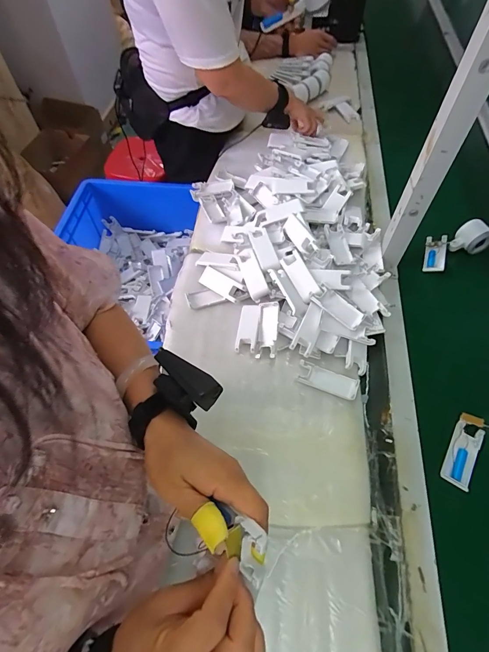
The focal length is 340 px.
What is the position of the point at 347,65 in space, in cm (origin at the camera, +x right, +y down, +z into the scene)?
(35.3, -89.4, 118.4)

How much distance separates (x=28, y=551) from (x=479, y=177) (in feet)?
3.56

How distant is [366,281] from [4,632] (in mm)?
653

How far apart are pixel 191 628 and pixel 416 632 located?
1.233 ft

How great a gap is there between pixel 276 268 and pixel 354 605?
529mm

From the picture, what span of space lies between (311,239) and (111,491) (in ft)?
1.77

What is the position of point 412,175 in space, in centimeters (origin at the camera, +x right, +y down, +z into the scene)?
(28.6, -25.6, 58.7)

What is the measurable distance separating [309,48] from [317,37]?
0.08 metres

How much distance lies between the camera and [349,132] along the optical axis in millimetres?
973

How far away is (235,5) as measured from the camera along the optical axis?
0.76 metres

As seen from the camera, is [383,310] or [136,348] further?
[383,310]

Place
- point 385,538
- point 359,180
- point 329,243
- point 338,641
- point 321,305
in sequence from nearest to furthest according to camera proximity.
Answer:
point 338,641 < point 385,538 < point 321,305 < point 329,243 < point 359,180

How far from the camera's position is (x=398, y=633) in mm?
430

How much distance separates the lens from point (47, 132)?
1.84 metres

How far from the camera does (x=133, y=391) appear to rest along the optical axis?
339 mm

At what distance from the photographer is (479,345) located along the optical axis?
2.307ft

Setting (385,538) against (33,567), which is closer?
(33,567)

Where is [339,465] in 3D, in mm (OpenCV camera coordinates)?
(144, 212, 522)

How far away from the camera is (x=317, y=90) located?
1.04 metres

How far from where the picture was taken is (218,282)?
0.69 meters

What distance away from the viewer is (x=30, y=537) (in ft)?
0.75

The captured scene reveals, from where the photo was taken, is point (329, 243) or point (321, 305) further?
point (329, 243)

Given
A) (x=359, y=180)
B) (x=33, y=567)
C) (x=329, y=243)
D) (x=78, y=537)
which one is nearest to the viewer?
(x=33, y=567)
